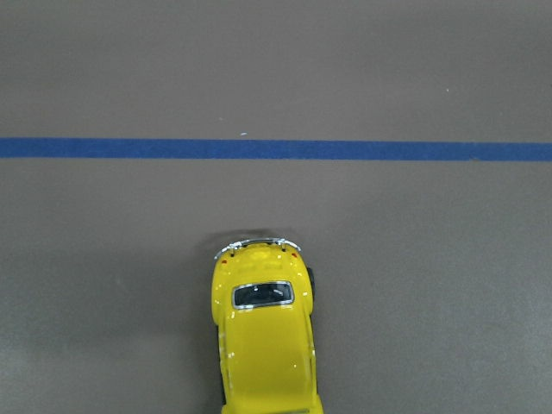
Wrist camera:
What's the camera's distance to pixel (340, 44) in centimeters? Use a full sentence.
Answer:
The z-distance from the camera to pixel (340, 44) is 21.5 cm.
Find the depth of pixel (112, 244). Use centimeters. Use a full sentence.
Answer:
From the lens, pixel (112, 244) is about 20.4 cm away.
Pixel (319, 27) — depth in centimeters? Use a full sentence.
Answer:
From the lens, pixel (319, 27) is about 21.5 cm away.
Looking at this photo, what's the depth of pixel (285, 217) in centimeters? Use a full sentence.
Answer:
Measured from the camera, pixel (285, 217) is 20.9 cm away.
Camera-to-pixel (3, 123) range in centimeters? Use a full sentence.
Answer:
The range from the camera to pixel (3, 123) is 20.4 cm.
